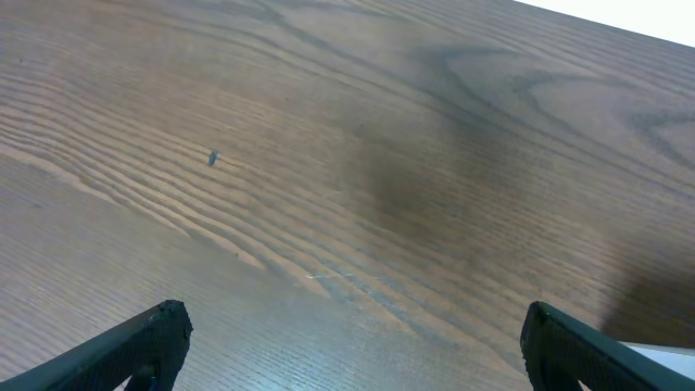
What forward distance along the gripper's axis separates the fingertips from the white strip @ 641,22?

Something like 312 mm.

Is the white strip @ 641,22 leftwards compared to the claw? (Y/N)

N

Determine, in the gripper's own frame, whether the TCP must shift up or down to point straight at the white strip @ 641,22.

Move up.

